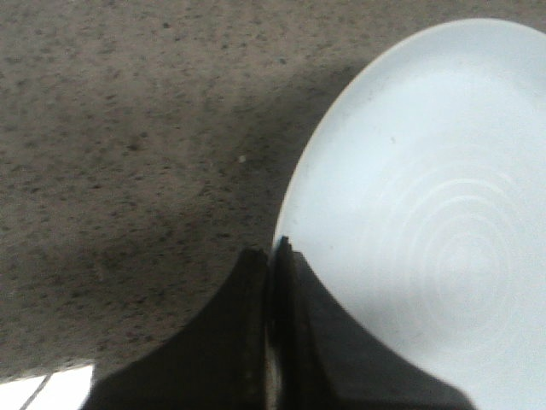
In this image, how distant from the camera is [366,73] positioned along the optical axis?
0.552ft

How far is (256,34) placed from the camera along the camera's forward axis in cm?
22.7

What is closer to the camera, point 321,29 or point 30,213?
point 30,213

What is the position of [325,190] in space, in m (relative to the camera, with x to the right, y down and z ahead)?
(0.021, 0.002, 0.167)

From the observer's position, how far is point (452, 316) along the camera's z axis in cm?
17.7

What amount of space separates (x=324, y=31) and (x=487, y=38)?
0.090m

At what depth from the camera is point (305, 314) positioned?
8.4 cm

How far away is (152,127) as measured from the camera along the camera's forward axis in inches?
7.97

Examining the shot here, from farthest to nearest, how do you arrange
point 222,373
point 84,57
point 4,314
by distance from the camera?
1. point 84,57
2. point 4,314
3. point 222,373

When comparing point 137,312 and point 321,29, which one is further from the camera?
point 321,29

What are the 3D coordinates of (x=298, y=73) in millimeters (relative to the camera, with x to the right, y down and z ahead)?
(13, -62, 230)

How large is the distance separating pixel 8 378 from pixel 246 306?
141 millimetres

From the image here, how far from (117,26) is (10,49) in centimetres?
4.8

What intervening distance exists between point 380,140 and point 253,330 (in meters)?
0.118

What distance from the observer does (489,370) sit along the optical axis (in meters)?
0.181

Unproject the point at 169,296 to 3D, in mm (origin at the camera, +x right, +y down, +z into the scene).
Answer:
(-48, 50, 191)

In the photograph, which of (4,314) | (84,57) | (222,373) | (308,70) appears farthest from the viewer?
(308,70)

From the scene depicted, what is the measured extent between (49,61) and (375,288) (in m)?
0.177

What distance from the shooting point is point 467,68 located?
18.4cm

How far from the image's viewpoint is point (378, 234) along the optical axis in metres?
0.173

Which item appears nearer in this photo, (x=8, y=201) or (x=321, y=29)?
(x=8, y=201)

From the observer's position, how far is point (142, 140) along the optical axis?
7.87 inches
